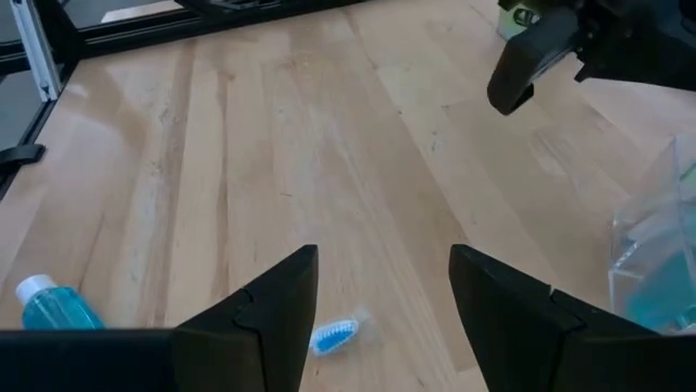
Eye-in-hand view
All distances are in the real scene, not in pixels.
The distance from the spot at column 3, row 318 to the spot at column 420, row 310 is 0.317 m.
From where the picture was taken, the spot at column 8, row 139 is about 0.422 m away.
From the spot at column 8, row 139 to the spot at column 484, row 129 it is 0.553 m.
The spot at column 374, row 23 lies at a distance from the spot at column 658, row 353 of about 0.555 m.
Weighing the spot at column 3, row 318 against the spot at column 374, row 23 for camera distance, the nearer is the spot at column 3, row 318.
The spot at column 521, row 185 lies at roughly 0.302 m from the camera.
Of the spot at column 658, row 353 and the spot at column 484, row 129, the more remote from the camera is the spot at column 484, row 129.
